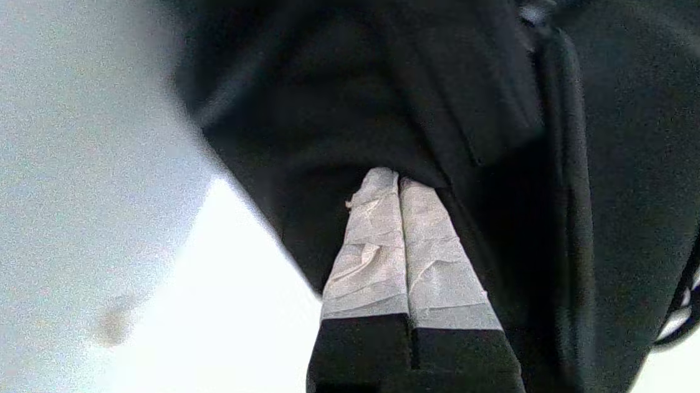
Input: Could you estimate how far the surface at (387, 87) is from the camera?
Output: 0.135 meters
Input: Kindly provide the distance between the surface at (382, 159) and the surface at (387, 87).
Output: 0.024 meters
Input: What's the distance from my viewpoint to the surface at (358, 80)?
Output: 0.136 meters
Input: depth from camera for the surface at (324, 63)
Output: 0.135 meters
Input: Tell me how far into the scene the surface at (262, 119) sits, measured from the camera.
Output: 0.142 meters
